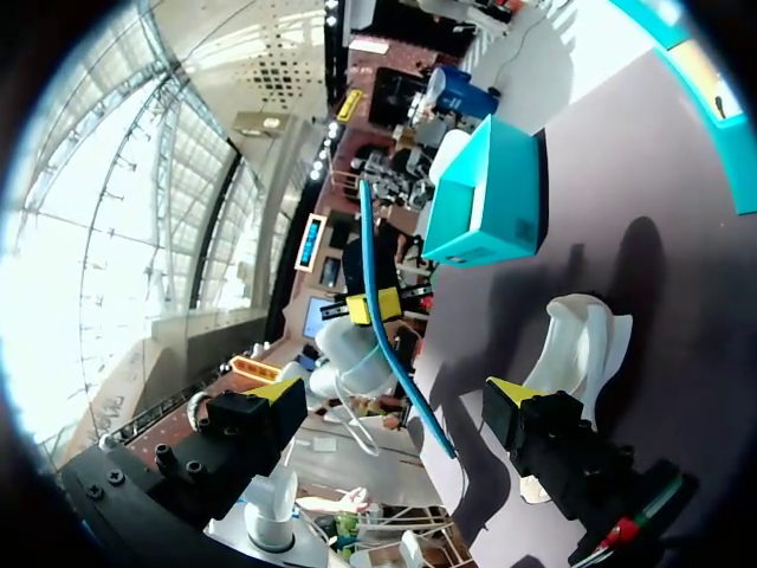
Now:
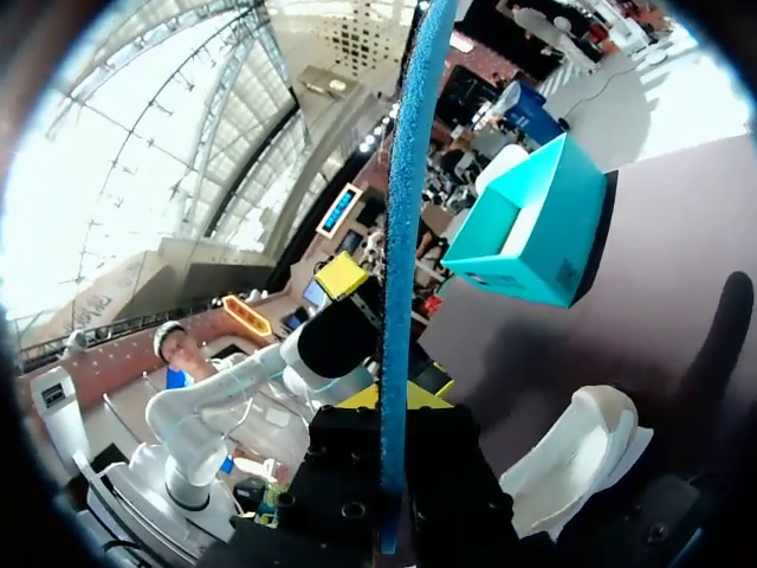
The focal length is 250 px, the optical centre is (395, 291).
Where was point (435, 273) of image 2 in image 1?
[420, 270]
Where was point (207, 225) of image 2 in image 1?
[189, 297]
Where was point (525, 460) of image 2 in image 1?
[537, 370]
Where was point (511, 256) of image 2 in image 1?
[475, 230]
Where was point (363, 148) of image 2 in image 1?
[314, 175]
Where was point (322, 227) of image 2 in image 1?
[299, 264]
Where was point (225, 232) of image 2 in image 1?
[209, 298]
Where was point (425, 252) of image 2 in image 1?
[404, 254]
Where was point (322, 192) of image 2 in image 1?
[288, 230]
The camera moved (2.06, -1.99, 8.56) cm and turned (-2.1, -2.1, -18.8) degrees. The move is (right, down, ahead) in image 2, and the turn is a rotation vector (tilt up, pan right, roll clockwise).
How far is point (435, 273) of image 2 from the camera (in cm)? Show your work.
Same point in image 1: (420, 270)
Lens distortion: small
Without the rotation = (420, 270) rotated by (2.1, 2.1, 18.8) degrees = (436, 272)
Disparity in x = 436 - 435 = 1 px, too small to triangulate
Estimated depth: about 269.3 cm
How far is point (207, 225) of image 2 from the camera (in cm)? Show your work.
Same point in image 1: (189, 297)
Lens distortion: too large to triangulate
Estimated depth: about 436.7 cm
